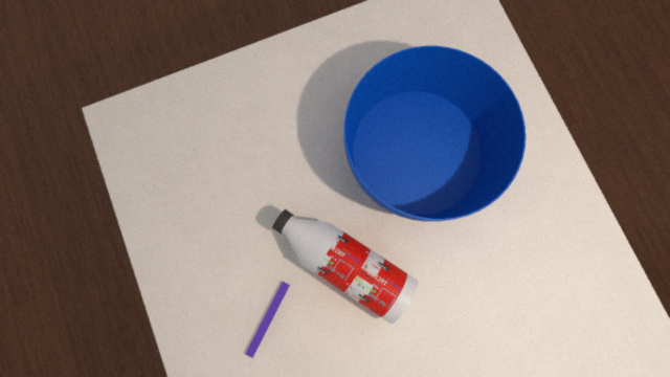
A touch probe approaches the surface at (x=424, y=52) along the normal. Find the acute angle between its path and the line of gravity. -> Approx. 88 deg.
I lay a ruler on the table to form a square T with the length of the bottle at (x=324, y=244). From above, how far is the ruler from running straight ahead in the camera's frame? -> Approx. 33 deg.
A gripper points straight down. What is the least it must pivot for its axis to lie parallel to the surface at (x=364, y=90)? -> Approx. 5 deg.
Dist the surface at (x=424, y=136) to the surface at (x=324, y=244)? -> Approx. 8.5 inches.
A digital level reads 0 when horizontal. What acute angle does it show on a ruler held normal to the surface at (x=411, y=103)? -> Approx. 90 deg.
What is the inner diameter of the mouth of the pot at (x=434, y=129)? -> Approx. 8.1 inches.
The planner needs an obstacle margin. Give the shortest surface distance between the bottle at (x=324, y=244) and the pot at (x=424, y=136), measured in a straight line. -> Approx. 2.1 inches.
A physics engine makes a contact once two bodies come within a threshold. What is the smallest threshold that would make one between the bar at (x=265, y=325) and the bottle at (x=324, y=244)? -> Approx. 1.5 inches.
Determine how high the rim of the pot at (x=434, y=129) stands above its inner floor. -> Approx. 3.8 inches.
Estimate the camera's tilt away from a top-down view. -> Approx. 9 deg.
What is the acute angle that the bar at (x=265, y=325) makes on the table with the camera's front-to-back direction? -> Approx. 26 deg.
